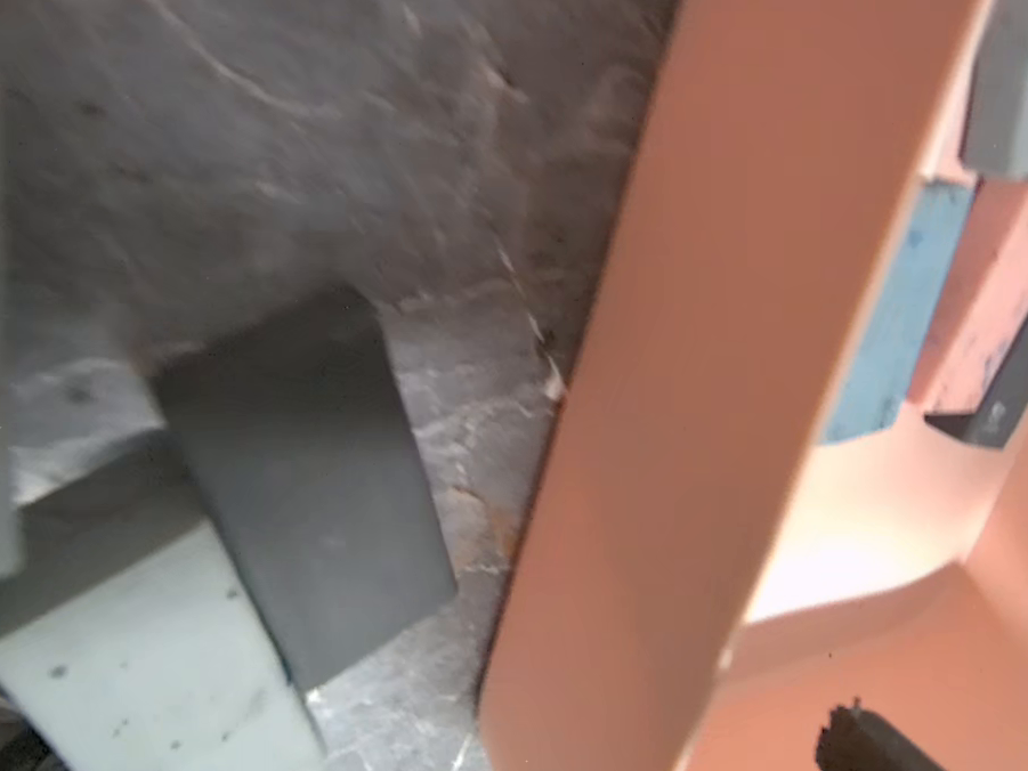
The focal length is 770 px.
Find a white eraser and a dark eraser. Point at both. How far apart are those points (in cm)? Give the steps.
White eraser: at (176, 700), depth ~ 8.6 cm
Dark eraser: at (310, 476), depth ~ 8.6 cm
Offset across the image ~ 2.8 cm
Depth offset = 8.6 - 8.6 = 0.0 cm
Distance = sqrt(offset across the image**2 + depth offset**2) = sqrt(2.8**2 + 0.0**2) = 2.8 cm
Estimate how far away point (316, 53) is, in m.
0.079
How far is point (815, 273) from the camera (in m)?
0.075
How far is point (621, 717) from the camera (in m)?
0.094
